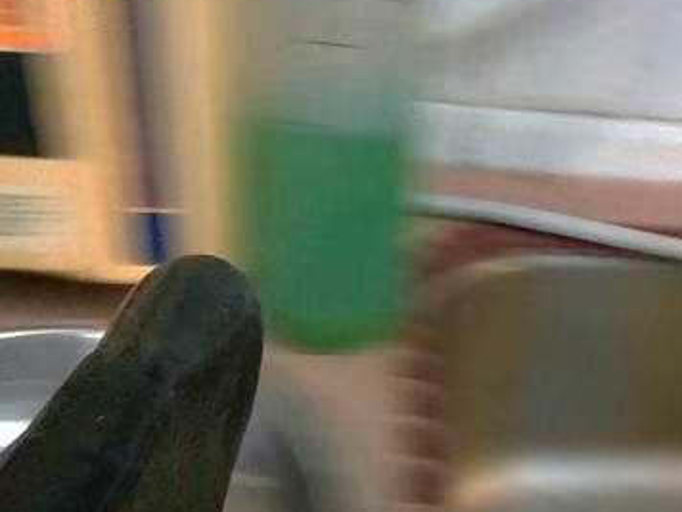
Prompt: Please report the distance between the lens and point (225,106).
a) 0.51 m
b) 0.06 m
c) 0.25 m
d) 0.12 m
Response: c) 0.25 m

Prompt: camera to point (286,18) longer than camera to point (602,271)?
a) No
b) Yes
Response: a) No

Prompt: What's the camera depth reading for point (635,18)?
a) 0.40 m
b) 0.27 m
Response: a) 0.40 m

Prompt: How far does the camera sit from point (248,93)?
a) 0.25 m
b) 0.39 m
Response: a) 0.25 m

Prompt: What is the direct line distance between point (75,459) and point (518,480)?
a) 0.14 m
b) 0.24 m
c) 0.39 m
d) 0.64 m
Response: c) 0.39 m

